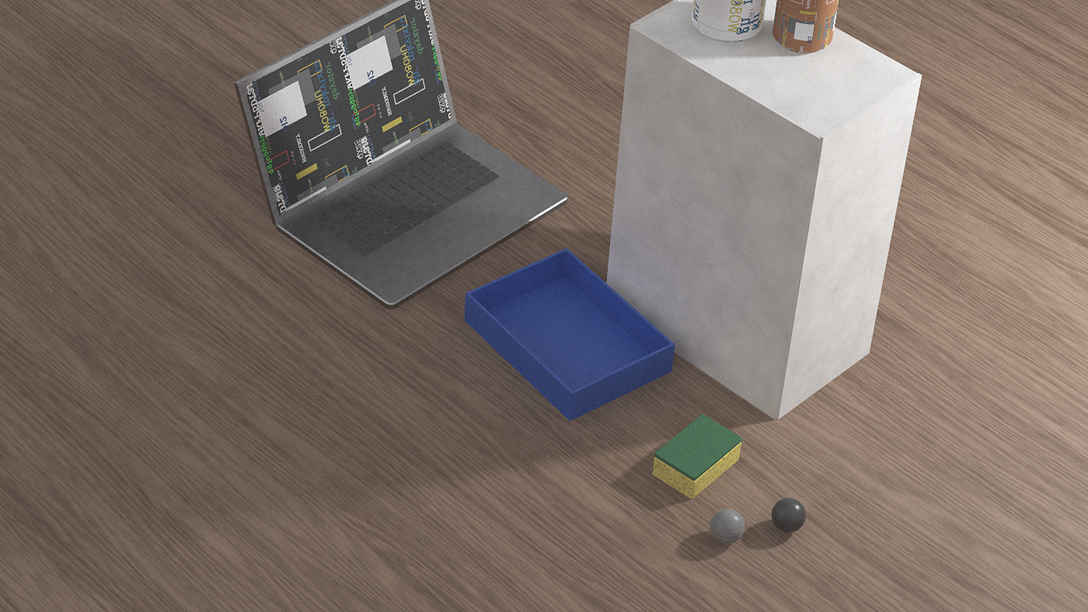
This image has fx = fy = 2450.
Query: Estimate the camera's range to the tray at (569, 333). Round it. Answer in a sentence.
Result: From the lens, the tray at (569, 333) is about 3.3 metres away.
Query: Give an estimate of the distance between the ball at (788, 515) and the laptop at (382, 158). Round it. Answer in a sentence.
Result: Between the ball at (788, 515) and the laptop at (382, 158), the distance is 0.9 metres.
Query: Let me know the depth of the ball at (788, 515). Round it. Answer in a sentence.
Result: The camera is separated from the ball at (788, 515) by 3.0 metres.
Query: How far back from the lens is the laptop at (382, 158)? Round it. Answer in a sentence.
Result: The range from the camera to the laptop at (382, 158) is 3.5 metres.
